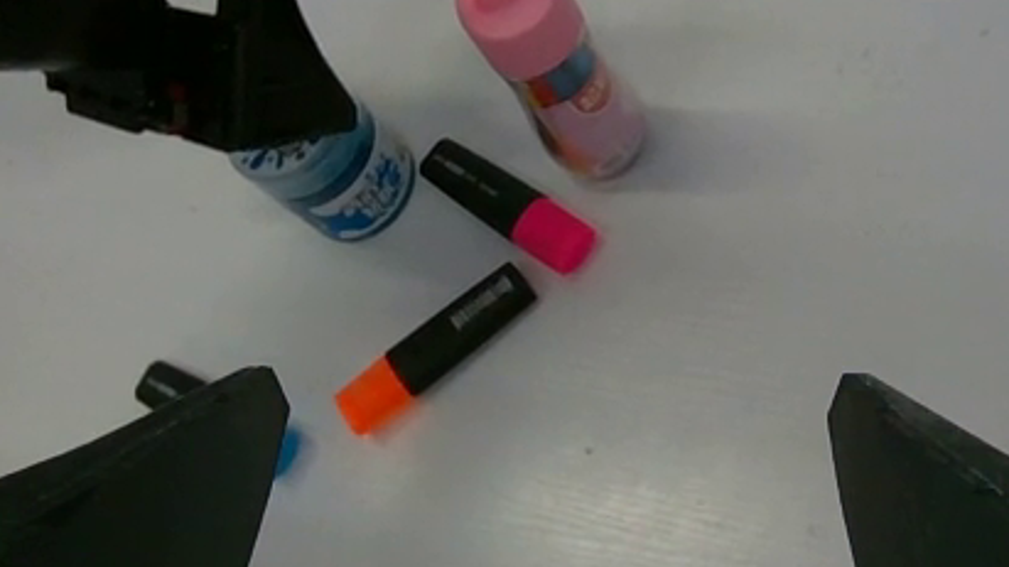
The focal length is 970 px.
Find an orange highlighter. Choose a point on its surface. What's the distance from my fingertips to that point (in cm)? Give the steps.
Where the fingertips would meet: at (551, 394), depth ~ 14.9 cm
Orange highlighter: at (460, 327), depth ~ 44.0 cm
Ahead = object depth - fingertip depth = 44.0 - 14.9 = 29.1 cm
Right of the fingertips ~ -5.3 cm
Down from the fingertips ~ 0.7 cm
Distance = sqrt(ahead**2 + right**2 + down**2) = sqrt(29.1**2 + (-5.3)**2 + 0.7**2) = 29.6 cm
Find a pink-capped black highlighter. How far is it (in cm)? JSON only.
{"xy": [482, 190], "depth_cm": 46.3}
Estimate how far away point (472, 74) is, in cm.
51.0
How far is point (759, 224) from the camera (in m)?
0.424
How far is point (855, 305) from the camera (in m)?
0.396
